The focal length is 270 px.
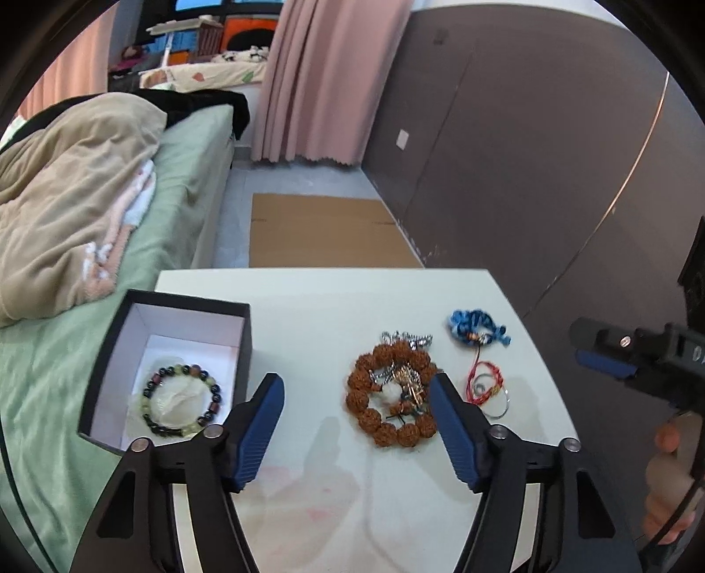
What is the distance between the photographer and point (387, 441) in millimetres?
188

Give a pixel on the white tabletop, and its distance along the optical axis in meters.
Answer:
(335, 304), 0.278 meters

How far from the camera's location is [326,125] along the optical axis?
1.32m

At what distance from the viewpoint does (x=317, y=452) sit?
0.593 feet

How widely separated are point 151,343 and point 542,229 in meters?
0.82

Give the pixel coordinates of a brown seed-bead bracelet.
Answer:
(390, 395)

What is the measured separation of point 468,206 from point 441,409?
3.017 feet

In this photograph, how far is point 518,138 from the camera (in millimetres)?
585

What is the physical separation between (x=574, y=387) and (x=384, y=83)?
170.1cm

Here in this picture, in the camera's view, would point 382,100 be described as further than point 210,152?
Yes

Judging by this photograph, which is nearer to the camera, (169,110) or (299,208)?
(169,110)

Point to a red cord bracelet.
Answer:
(485,384)

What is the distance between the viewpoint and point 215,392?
0.18 meters

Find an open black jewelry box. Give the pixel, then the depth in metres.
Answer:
(132, 322), 0.161 metres

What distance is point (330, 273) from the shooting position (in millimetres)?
305

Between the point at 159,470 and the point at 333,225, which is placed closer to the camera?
the point at 159,470

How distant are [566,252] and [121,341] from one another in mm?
813

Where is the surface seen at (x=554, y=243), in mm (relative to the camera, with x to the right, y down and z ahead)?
(518, -162, 550)

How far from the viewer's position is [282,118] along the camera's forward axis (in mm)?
1181

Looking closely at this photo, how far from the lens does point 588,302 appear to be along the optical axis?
1.537ft

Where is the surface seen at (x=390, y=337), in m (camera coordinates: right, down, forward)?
(0.036, 0.031, 0.268)

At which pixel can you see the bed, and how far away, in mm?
[185,185], 398 mm

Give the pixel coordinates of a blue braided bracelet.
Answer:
(478, 326)
